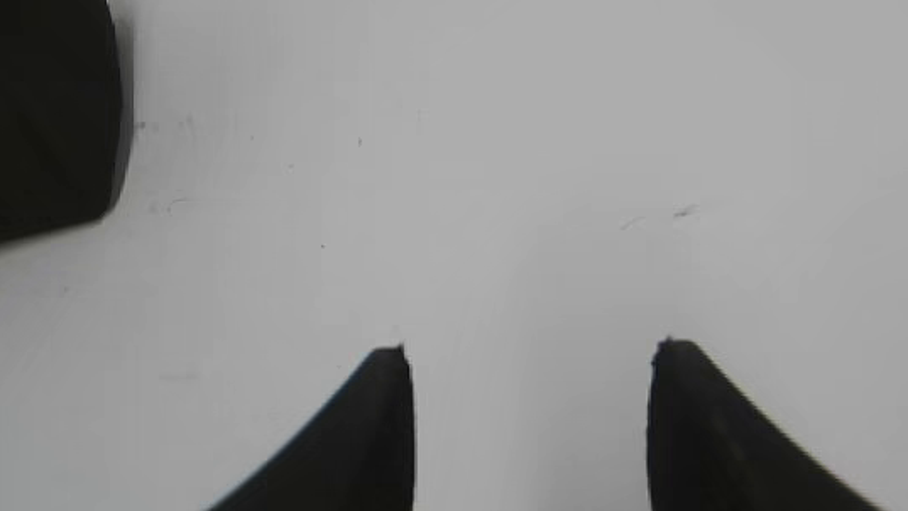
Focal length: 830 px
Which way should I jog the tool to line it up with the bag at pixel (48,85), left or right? Left
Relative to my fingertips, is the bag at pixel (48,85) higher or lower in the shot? Higher
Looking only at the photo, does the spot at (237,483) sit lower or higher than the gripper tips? Lower
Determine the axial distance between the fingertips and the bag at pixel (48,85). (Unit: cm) 26.3 centimetres
